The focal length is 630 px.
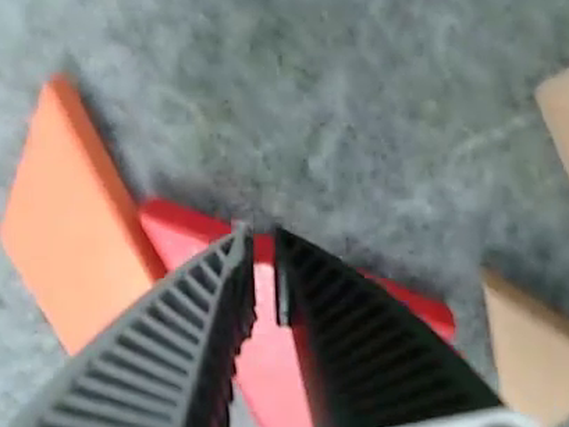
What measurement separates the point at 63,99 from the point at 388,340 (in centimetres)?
7.5

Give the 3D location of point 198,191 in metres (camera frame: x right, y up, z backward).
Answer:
(-0.017, 0.005, -0.127)

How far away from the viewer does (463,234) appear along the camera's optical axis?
0.126 metres

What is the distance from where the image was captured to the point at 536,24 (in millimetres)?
106

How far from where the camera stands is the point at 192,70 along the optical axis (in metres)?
0.117

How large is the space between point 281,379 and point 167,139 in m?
0.060

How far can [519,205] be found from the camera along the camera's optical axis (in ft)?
0.397

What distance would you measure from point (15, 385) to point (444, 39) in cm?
12.4

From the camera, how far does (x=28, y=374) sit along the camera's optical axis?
0.499 ft

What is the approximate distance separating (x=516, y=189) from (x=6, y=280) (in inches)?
4.29

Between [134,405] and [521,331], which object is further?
[521,331]

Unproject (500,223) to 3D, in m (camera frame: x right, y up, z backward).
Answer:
(0.043, -0.002, -0.124)

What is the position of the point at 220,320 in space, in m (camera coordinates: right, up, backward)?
(-0.010, -0.017, -0.103)

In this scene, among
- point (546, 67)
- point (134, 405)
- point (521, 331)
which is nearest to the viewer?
point (134, 405)

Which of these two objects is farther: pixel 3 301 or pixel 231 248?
pixel 3 301

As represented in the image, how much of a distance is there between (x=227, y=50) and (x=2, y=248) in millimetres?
66

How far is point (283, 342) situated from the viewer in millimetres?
139

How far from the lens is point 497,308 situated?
0.129 meters

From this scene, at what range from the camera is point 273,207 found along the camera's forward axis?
127 mm

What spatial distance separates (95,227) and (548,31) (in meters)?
0.096

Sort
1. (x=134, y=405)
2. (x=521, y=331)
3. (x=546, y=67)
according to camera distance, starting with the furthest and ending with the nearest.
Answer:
(x=521, y=331) → (x=546, y=67) → (x=134, y=405)

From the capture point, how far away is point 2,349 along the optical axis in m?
0.149
